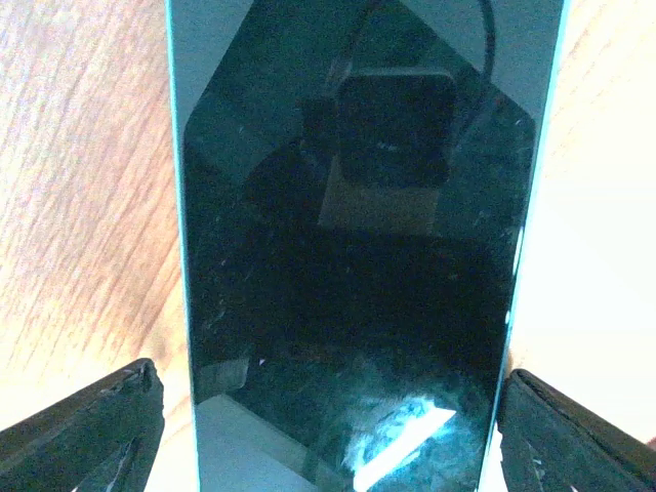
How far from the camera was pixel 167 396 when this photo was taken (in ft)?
0.35

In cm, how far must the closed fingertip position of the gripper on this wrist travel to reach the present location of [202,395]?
3.2

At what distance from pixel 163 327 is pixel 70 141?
0.161 ft

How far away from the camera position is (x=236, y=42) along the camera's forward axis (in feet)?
0.24

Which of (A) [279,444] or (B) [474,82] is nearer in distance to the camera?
(B) [474,82]

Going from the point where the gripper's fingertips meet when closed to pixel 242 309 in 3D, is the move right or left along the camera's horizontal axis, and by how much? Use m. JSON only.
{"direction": "left", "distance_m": 0.020}

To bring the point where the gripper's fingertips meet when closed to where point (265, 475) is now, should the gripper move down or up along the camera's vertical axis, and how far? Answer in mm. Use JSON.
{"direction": "down", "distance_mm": 26}

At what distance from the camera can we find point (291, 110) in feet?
0.25

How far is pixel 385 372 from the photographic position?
0.09m

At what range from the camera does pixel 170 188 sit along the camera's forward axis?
92 mm

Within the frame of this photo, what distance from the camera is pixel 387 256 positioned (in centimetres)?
8.2

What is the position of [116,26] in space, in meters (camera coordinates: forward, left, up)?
(0.084, 0.045, 0.046)

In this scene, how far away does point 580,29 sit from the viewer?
78 millimetres

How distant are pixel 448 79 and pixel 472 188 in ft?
0.07

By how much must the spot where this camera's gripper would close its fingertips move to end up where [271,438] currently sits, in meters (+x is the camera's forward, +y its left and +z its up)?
(0.001, 0.015, -0.015)

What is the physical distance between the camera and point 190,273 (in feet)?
0.29

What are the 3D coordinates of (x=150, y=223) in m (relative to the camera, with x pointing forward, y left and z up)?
(0.095, 0.042, 0.005)

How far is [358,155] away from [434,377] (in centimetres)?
5.1

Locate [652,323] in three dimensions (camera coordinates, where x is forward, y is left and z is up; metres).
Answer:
(0.091, -0.074, -0.018)

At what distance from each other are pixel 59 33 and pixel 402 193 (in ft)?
0.27

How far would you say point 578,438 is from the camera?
0.217ft

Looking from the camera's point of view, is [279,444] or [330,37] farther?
[279,444]

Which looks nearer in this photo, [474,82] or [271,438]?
[474,82]

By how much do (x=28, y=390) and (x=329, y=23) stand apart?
0.12 m

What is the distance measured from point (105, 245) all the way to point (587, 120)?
0.11 meters
